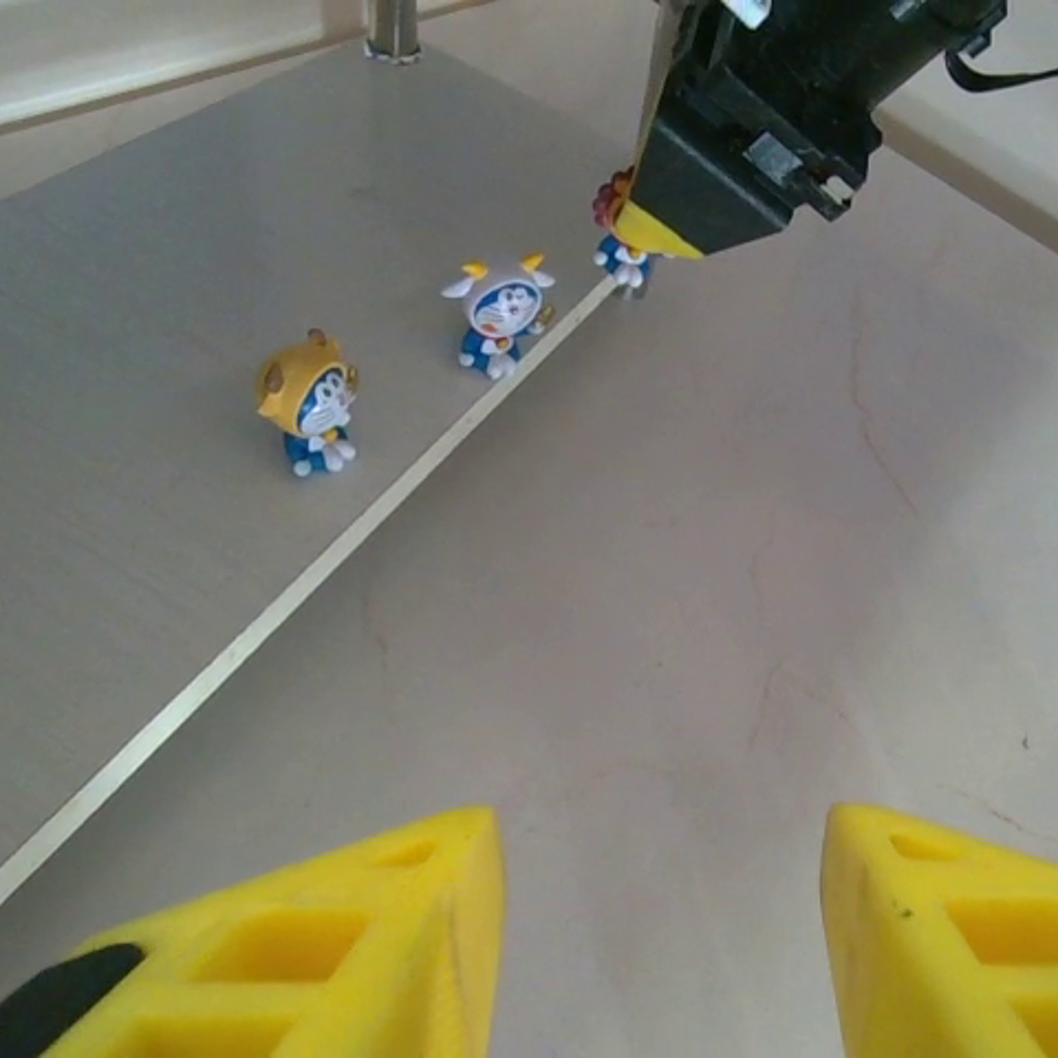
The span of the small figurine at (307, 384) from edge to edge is 3.0 cm.
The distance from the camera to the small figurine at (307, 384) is 26.6 cm.
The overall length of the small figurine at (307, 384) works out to 4.5 cm.
